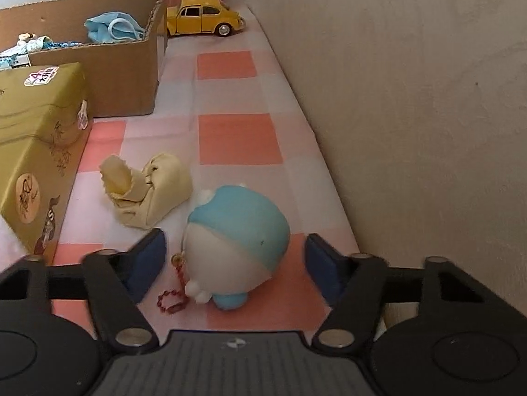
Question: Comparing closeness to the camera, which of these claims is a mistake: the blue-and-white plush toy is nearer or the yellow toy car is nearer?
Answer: the yellow toy car is nearer

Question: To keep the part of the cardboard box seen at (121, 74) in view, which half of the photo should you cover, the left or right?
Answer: right

